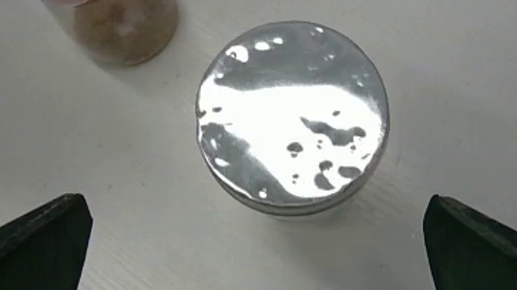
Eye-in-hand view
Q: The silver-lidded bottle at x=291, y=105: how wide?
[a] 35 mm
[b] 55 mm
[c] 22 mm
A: [b]
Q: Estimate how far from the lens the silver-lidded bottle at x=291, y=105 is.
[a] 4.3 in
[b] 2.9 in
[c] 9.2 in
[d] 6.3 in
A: [d]
